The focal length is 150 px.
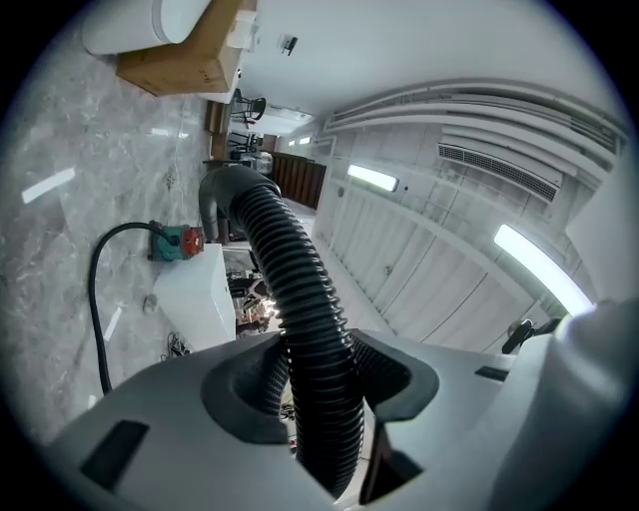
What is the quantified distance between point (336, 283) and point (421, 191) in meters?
2.72

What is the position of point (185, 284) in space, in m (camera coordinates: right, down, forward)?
(-1.161, 0.236, 1.064)

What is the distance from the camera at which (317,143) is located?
3.97 metres

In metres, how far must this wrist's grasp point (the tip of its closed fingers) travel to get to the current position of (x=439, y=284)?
2.05

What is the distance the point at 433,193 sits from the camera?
1.52 meters

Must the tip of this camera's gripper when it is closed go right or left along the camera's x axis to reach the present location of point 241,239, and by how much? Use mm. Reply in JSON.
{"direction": "left", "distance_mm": 2160}

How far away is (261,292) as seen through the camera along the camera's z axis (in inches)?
105.04

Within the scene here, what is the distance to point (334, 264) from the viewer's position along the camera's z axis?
343.8cm

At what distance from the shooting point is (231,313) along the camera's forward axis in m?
2.05

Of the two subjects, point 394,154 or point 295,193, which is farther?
point 295,193

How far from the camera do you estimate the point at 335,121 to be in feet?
9.05

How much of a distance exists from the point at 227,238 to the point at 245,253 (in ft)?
4.39

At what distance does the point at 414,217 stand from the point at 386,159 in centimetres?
120.0

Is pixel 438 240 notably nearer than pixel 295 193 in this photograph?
Yes

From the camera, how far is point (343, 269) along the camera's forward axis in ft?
10.85

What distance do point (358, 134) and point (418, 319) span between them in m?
3.58

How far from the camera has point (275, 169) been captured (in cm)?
445.5

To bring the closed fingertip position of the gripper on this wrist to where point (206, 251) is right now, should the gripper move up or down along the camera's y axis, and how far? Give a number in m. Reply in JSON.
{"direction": "up", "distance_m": 0.131}

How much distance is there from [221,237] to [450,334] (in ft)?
15.40

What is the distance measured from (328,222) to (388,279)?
91.85 inches

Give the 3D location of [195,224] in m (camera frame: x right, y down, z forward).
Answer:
(-1.948, -0.540, 1.987)

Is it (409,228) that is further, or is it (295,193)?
(295,193)

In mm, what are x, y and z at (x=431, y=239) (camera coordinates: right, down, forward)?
(1402, -235, 1607)

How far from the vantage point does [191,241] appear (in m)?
1.07

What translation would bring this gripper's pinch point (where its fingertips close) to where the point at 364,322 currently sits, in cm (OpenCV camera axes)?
(91.6, 123.2, 268.0)

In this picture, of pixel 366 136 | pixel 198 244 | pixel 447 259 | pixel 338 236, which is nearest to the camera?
pixel 198 244

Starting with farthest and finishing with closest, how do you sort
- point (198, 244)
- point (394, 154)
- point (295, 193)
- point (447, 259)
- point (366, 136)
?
1. point (295, 193)
2. point (366, 136)
3. point (394, 154)
4. point (447, 259)
5. point (198, 244)
